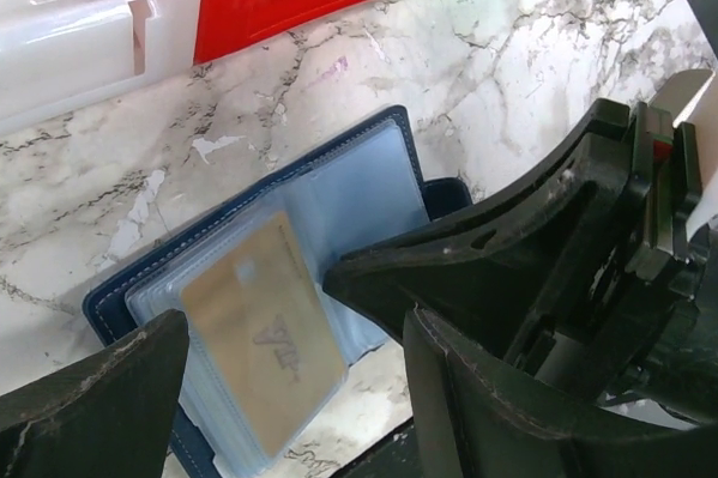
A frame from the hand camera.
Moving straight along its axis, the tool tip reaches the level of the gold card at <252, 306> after 3 cm.
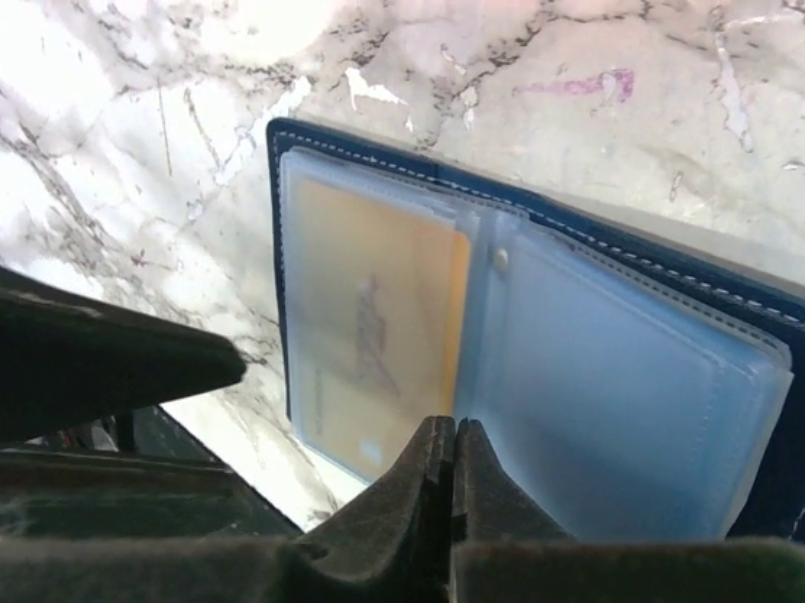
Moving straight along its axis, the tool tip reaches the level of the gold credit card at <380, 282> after 3 cm.
